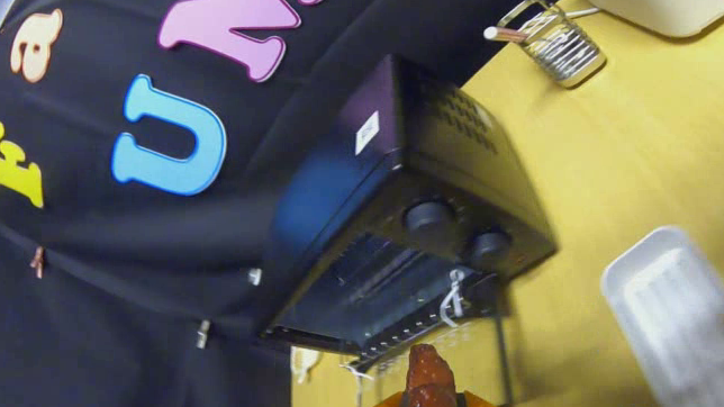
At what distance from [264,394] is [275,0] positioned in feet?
3.737

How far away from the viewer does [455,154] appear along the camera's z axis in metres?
0.271

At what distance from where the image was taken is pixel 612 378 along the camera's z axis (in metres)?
0.197

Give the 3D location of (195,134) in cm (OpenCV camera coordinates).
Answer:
(-39.2, -19.1, 78.3)

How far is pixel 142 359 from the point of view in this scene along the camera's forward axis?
0.896 meters

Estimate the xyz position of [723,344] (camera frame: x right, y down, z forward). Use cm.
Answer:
(22.2, 9.4, 12.7)

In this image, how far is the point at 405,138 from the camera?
0.804ft

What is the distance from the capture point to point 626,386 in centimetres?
18.2

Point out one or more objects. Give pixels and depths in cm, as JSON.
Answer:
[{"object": "metal handle", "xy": [554, 39], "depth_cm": 34.3}, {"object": "toaster oven", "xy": [403, 222], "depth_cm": 25.7}, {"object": "white rectangular tray", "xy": [690, 334], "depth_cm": 15.4}]

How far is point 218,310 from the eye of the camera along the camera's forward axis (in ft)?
3.556

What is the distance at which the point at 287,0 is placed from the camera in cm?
59.4

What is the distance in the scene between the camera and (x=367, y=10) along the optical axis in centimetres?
61.2

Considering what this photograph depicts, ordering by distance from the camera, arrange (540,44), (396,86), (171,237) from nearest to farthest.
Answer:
(396,86), (540,44), (171,237)

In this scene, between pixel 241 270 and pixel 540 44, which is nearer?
pixel 540 44

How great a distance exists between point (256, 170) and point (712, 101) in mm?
857

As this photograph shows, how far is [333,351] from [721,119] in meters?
0.528

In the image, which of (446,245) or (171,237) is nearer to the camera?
(446,245)

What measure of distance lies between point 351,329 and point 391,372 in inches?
3.52
